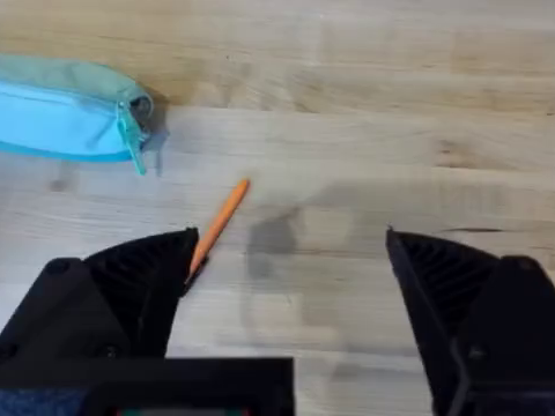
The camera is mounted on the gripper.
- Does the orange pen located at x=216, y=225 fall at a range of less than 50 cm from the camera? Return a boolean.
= true
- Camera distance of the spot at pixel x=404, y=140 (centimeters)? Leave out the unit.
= 40.1
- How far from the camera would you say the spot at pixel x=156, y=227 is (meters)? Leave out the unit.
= 0.410
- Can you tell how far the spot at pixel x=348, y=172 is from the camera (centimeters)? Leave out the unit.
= 40.3
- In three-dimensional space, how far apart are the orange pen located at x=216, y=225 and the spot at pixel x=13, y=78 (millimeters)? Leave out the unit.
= 202
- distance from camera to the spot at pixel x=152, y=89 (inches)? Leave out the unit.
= 16.3
